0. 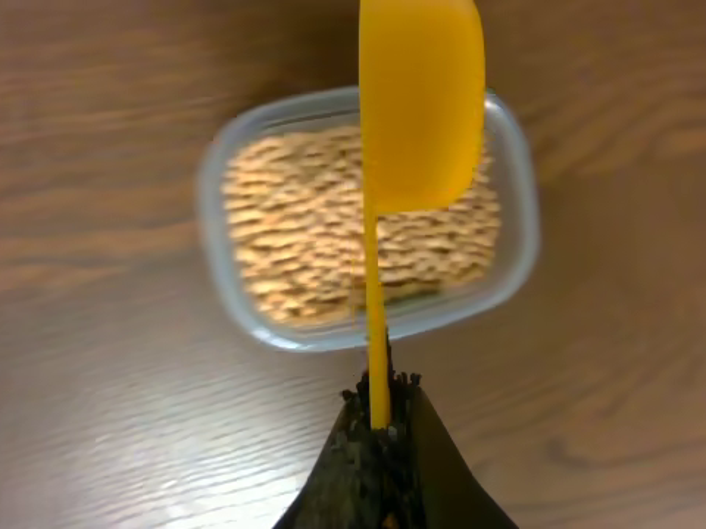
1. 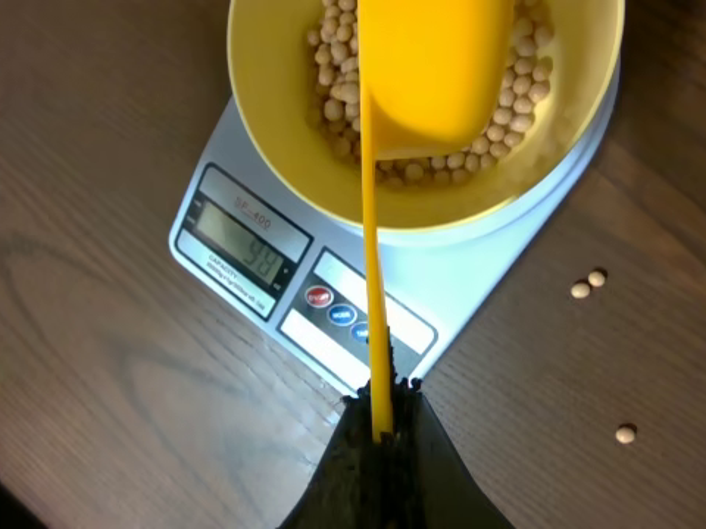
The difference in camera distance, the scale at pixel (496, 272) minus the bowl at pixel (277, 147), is 3.6 cm.
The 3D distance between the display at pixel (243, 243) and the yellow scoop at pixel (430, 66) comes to 15.9 cm.
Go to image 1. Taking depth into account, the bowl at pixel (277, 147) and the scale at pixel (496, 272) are 10.4 cm apart.
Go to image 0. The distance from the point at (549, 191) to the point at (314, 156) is 17.8 cm.
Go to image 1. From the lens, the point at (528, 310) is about 22.1 cm away.
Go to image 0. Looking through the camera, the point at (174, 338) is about 28.1 cm away.
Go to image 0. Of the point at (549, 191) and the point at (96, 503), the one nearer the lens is the point at (96, 503).
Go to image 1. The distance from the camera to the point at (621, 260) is 20.5 cm.
